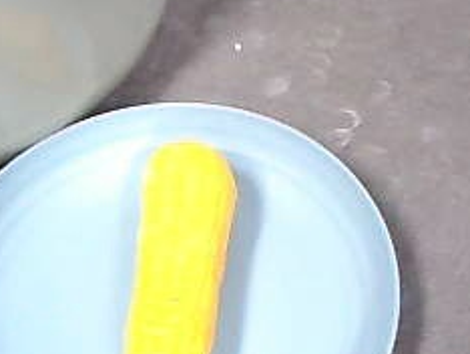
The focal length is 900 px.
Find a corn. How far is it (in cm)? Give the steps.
Position in the image: (179, 284)
Endpoints: (132, 282), (220, 293)
Span in the image = sqrt((220 - 132)^2 + (293 - 282)^2) = 89 px
Real span ≈ 3.6 cm
Depth = focal length * real span / span in the image = 900 * 3.6 / 89 = 36.4 cm
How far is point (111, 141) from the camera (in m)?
0.43
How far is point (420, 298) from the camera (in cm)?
38.3
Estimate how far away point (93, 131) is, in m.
0.43
